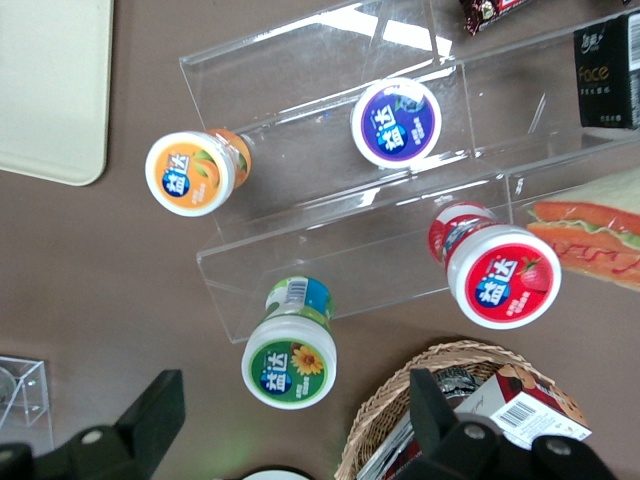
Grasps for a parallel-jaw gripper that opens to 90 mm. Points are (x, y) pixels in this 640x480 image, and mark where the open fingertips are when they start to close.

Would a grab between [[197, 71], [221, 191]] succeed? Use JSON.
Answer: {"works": false, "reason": "finger_hits_object"}

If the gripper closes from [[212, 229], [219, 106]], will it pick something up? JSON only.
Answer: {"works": true}

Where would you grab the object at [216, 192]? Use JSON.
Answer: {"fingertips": [[180, 117], [223, 219]]}

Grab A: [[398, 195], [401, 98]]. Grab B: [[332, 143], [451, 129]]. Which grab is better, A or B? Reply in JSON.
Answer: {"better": "B", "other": "finger_hits_object"}

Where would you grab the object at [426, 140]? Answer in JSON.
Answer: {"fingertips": [[384, 178], [396, 66]]}

